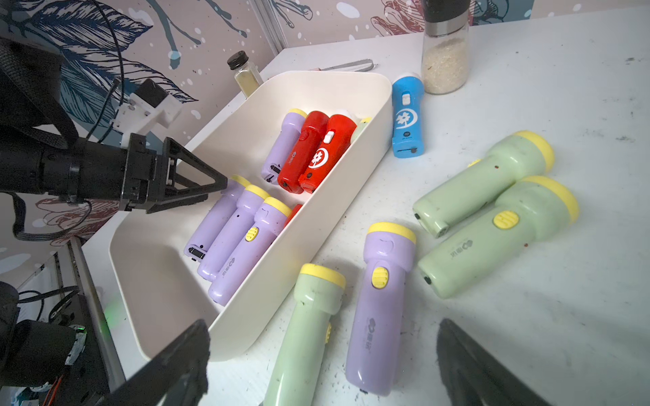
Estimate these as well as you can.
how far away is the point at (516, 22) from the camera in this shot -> around 37.5 cm
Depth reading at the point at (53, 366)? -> around 27.6 cm
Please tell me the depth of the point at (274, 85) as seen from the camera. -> around 40.5 cm
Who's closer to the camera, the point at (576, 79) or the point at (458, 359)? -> the point at (458, 359)
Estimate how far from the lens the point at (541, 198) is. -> around 17.5 cm
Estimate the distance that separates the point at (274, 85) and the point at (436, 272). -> around 37.8 cm
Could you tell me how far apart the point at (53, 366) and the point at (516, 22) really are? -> around 80.2 cm
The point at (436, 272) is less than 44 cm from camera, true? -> yes
